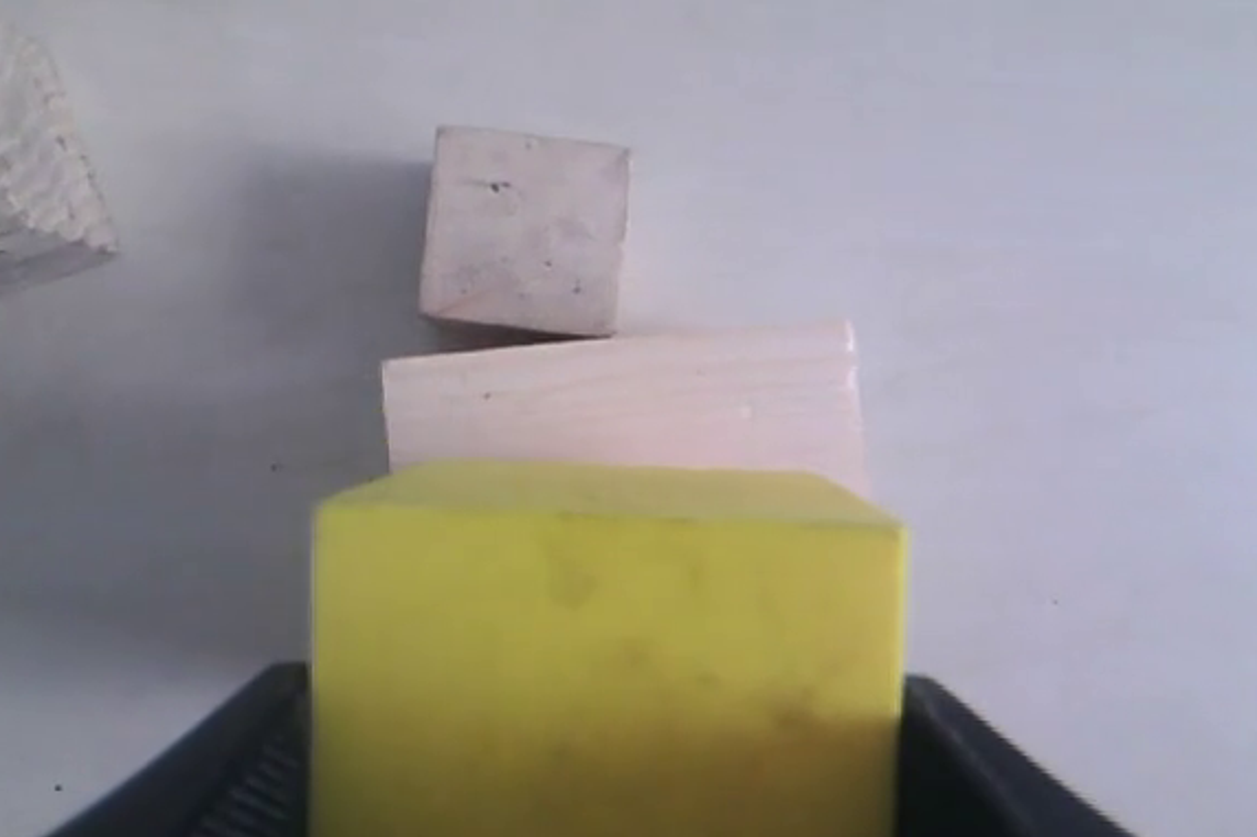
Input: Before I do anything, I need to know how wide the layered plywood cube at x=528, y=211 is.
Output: approx. 1.5 in
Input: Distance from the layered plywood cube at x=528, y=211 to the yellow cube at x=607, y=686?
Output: approx. 5.1 in
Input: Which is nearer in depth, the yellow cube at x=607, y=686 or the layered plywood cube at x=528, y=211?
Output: the yellow cube
